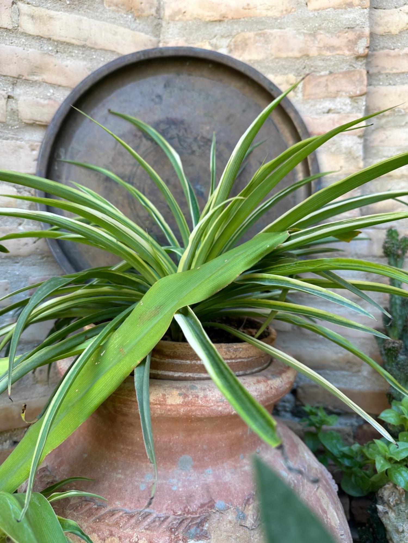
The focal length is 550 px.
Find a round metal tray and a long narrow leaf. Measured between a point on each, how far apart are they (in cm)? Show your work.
Round metal tray: pixel (180, 119), depth: about 96.4 cm
Long narrow leaf: pixel (59, 399), depth: about 55.5 cm
Offset across the image: about 40.7 cm
Depth offset = 96.4 - 55.5 = 40.9 cm
Total distance = sqrt(offset across the image^2 + depth offset^2) = sqrt(40.7^2 + 40.9^2) = 57.7 cm
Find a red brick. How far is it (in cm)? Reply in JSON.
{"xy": [81, 30], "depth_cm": 95.3}
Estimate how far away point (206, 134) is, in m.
0.970
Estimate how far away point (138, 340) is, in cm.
56.0
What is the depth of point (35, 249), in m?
0.951
